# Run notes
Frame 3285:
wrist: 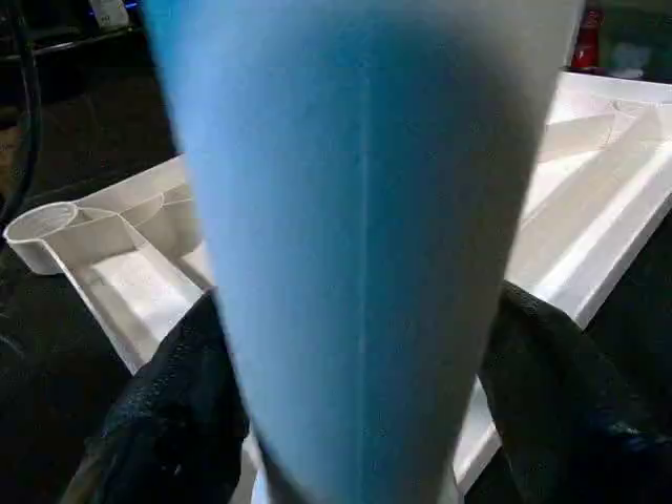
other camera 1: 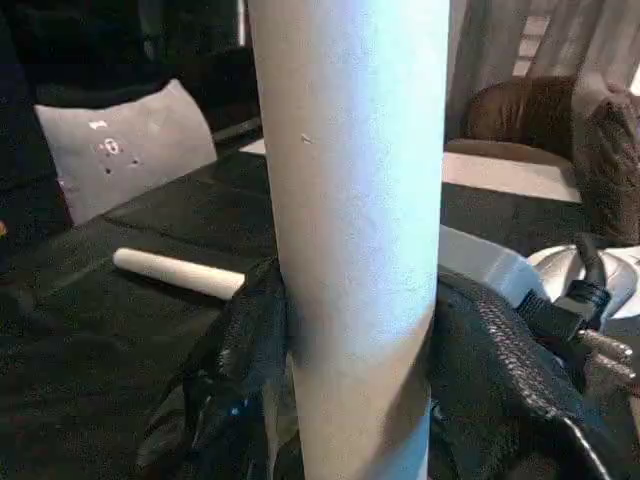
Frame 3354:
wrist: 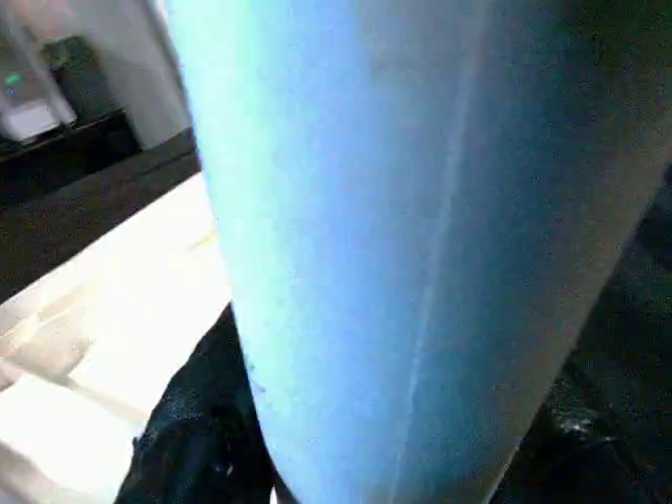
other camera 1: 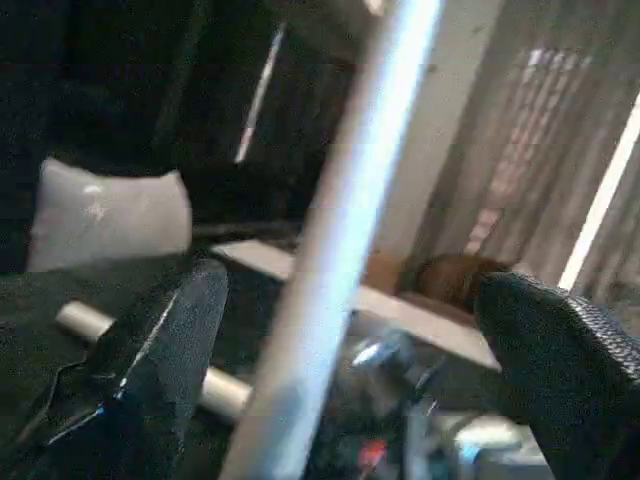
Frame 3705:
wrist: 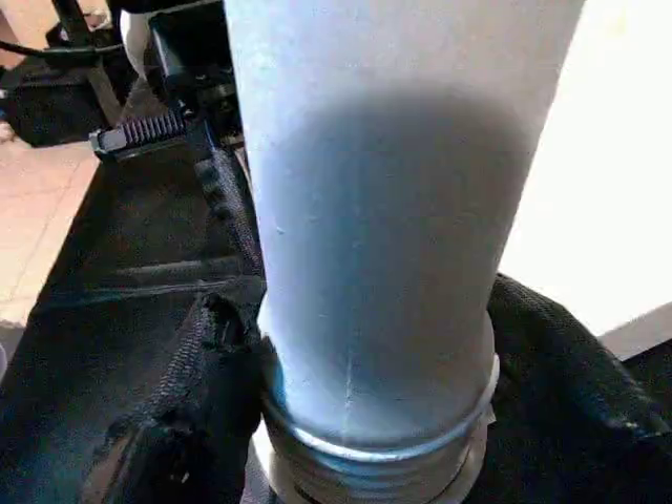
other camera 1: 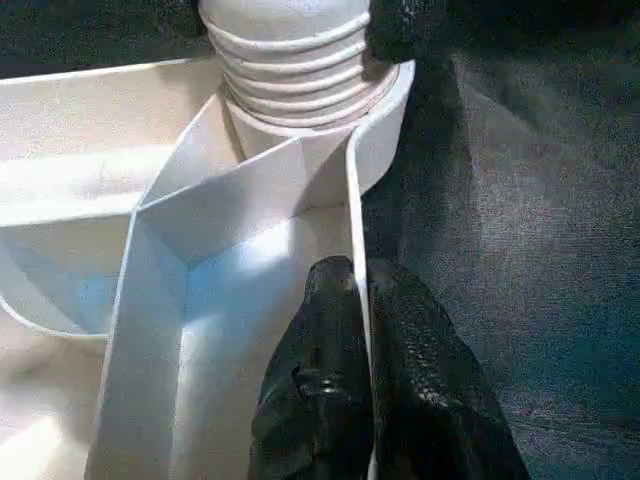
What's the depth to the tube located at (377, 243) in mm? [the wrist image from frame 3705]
52
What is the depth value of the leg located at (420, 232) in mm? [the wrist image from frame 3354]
41
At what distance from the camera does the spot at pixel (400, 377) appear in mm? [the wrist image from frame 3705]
68
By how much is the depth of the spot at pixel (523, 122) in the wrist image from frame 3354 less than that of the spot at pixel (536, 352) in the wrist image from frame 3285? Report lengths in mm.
38
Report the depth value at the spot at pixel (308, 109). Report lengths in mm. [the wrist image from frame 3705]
45
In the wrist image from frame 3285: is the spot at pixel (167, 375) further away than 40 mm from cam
Yes
